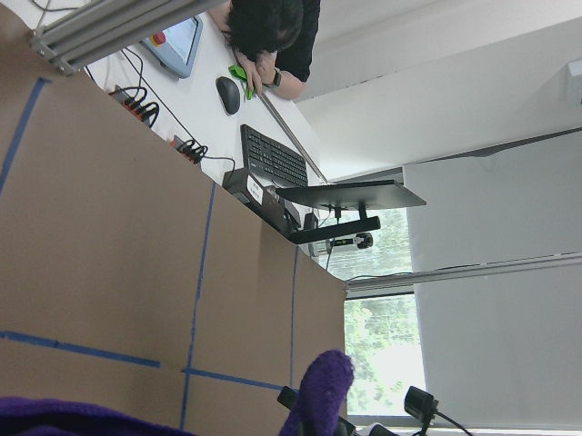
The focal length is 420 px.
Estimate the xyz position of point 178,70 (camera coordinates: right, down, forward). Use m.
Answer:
(-0.246, -0.328, 0.924)

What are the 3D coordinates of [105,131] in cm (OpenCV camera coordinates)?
(-30.5, -14.7, 69.6)

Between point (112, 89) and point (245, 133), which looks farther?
point (245, 133)

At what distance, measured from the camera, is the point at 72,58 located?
57.5 centimetres

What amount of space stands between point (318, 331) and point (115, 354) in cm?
66.3

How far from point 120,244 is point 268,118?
727 mm

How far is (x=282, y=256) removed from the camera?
108.0cm

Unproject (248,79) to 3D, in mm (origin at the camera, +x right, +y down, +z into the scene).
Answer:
(-118, -391, 1171)

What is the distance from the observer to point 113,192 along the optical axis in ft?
2.230

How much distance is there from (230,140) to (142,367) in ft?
1.992

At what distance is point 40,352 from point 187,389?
25.9 cm

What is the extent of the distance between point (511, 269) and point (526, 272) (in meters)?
0.048

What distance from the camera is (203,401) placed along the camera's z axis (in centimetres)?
74.2

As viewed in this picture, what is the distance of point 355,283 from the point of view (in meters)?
1.547

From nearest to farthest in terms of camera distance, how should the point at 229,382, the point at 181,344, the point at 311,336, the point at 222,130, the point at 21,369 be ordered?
the point at 21,369, the point at 181,344, the point at 229,382, the point at 222,130, the point at 311,336

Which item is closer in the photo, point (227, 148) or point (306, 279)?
point (227, 148)

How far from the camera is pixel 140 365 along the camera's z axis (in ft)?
2.100

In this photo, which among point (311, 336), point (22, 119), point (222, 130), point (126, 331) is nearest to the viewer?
point (22, 119)

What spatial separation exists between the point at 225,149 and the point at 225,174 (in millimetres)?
65

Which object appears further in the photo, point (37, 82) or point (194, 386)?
point (194, 386)

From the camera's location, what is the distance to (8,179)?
534 millimetres

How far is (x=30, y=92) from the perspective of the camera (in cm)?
57.8

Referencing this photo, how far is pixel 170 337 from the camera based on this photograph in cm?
71.2
